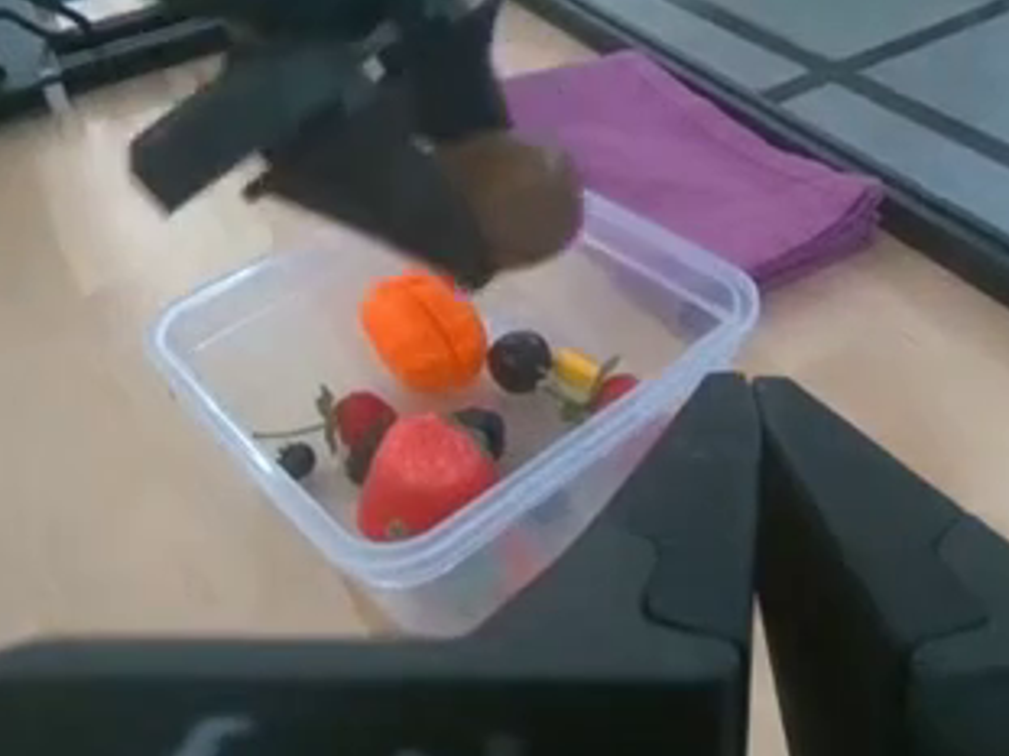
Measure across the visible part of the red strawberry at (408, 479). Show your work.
Actual size ~ 4.6 cm
Opposite edges: (357, 516), (471, 436)
Size in the image = sqrt((471 - 357)**2 + (516 - 436)**2) = 139 px
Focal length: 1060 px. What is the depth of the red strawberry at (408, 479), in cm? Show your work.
Distance from the camera = focal length * actual size / size in the image = 1060 * 4.6 / 139 = 35.1 cm
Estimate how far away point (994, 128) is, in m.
2.263
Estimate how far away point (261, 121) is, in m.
0.274
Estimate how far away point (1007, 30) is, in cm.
263.5
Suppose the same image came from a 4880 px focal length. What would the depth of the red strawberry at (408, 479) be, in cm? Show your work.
Distance from the camera = focal length * actual size / size in the image = 4880 * 4.6 / 139 = 161.5 cm
